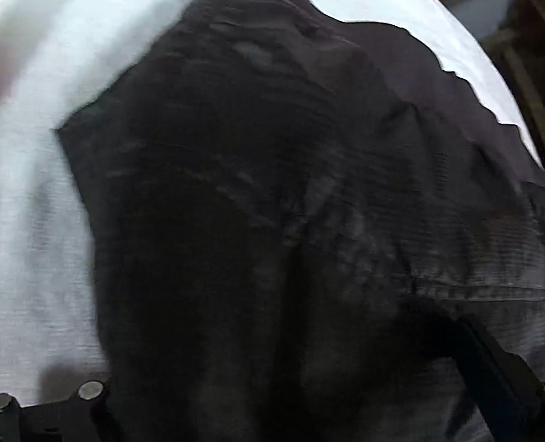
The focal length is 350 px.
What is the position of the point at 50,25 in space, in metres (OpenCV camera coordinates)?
(-0.104, -0.086, 0.117)

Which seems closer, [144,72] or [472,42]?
[144,72]

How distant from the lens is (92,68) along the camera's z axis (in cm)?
12.6

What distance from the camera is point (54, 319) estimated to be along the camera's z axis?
9.6cm

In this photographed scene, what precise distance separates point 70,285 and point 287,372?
76 millimetres

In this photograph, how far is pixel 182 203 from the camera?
3.84 inches

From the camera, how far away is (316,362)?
0.303 feet

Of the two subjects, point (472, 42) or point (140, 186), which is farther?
point (472, 42)

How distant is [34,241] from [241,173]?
75 mm

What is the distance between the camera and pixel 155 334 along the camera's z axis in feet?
0.275

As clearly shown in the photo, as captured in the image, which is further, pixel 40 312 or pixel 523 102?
pixel 523 102

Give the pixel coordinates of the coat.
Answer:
(322, 229)

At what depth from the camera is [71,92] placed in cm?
11.9

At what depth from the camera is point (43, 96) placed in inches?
4.37

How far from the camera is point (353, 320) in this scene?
0.099 metres

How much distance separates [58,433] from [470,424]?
0.429 ft

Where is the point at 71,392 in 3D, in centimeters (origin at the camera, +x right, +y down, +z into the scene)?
(-6.8, 5.5, 9.1)

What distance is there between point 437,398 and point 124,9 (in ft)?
0.698
